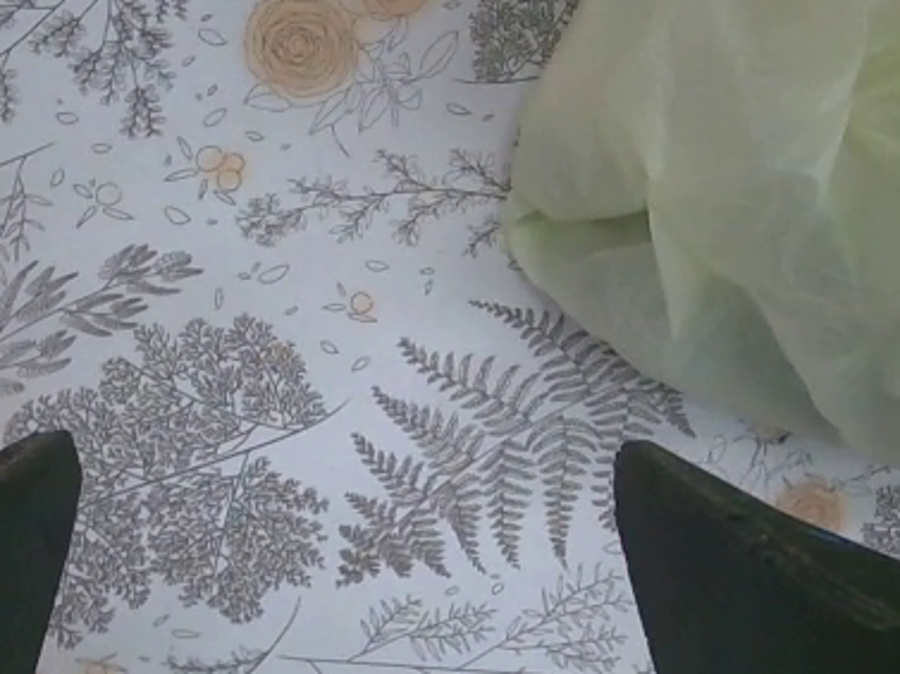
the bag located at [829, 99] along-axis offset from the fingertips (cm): 8.9
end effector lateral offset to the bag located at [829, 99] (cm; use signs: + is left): -10.5
